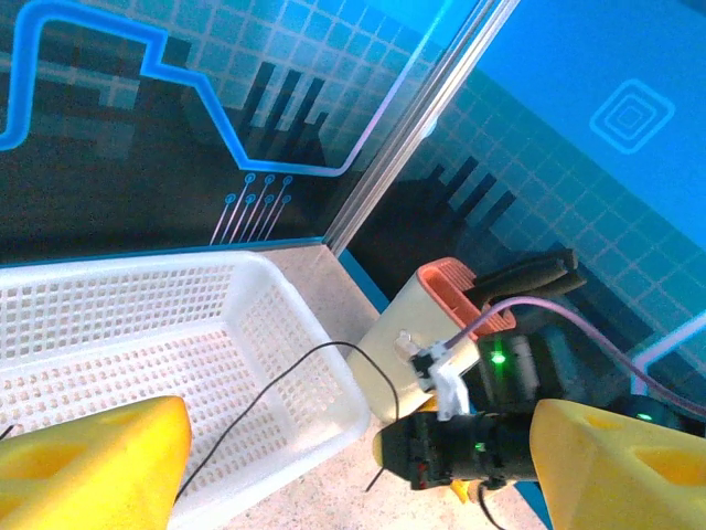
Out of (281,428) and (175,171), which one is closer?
(281,428)

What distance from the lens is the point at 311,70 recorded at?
552mm

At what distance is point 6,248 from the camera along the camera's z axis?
1.572 feet

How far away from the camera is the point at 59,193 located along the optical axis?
1.544 feet

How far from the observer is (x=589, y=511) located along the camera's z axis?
0.071 m

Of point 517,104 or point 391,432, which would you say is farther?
point 517,104

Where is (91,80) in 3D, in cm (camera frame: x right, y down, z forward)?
(-25.0, -17.6, 40.5)

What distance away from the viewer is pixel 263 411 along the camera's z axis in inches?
20.12

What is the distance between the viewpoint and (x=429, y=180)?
0.757 metres

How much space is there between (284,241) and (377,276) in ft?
0.650

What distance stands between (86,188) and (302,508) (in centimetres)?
43.0

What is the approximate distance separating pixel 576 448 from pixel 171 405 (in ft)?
0.253

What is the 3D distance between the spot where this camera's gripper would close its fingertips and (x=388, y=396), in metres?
0.517

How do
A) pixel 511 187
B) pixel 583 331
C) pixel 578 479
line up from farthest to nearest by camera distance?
pixel 511 187 > pixel 583 331 > pixel 578 479

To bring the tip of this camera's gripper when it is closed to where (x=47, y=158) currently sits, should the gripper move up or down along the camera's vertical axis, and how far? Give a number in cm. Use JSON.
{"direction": "up", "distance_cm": 14.2}

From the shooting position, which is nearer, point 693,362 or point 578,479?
point 578,479

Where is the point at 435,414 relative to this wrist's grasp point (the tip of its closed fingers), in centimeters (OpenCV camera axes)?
(7.6, 10.6, 30.8)

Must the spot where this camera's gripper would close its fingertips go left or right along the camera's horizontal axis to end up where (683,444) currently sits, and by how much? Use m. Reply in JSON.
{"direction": "right", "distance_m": 0.053}

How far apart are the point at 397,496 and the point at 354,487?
6.2 cm

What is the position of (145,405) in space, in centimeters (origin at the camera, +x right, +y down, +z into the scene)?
(-4.1, 2.8, 8.4)

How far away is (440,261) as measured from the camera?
58.7 cm

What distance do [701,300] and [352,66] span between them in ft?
1.779

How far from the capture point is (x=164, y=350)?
1.633 feet

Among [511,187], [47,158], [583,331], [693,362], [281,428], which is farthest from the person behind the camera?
[511,187]

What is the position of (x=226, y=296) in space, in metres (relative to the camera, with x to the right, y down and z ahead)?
(-0.162, 0.041, 0.550)

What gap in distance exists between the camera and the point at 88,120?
432mm

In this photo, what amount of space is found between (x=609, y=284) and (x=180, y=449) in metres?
0.639
